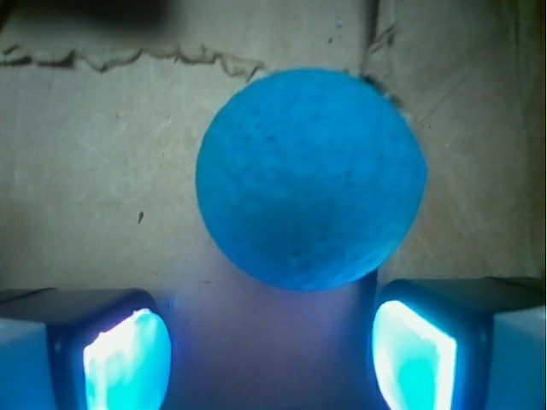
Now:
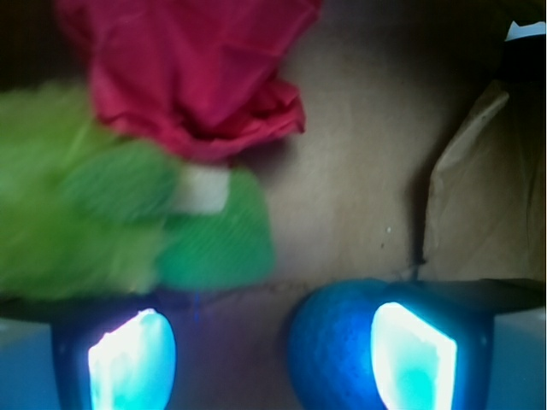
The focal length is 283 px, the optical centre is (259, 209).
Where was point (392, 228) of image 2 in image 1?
[345, 23]
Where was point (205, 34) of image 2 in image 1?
out of view
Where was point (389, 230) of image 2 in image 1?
[341, 24]
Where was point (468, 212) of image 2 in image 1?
[439, 18]
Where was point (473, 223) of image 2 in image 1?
[446, 34]
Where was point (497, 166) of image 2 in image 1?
out of view
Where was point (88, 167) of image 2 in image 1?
out of view
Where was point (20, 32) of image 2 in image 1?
out of view
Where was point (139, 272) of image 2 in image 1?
moved
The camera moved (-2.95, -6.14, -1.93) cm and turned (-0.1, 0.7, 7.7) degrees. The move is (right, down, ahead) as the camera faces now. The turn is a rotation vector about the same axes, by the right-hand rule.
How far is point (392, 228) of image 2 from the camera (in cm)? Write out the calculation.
Same point in image 1: (345, 23)
Lens distortion: too large to triangulate
Depth ≈ 9.5 cm
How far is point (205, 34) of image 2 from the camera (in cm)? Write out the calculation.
Same point in image 1: out of view, so can't triangulate
Depth ≈ 3.9 cm
